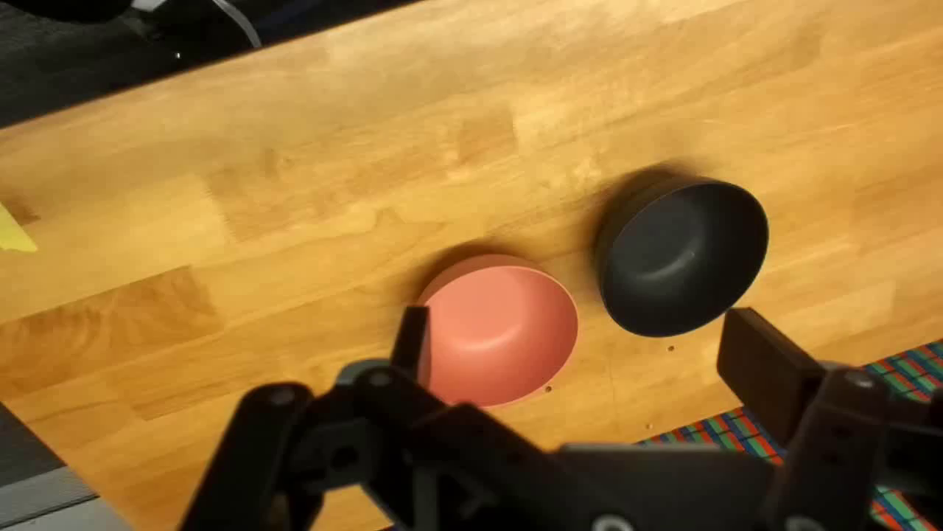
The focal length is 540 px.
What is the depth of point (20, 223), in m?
0.445
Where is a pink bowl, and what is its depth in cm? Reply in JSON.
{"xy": [502, 310], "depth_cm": 58.3}
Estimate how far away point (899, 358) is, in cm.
79.0
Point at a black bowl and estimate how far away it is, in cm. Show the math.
Location: (682, 240)
Endpoints: (596, 246), (759, 267)
Size in the image = √((759 - 596)² + (267 - 246)²) = 164 px
Real size ≈ 17.2 cm
Distance from the camera = focal length × real size / size in the image = 540 × 17.2 / 164 = 56.6 cm
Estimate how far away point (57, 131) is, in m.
0.416
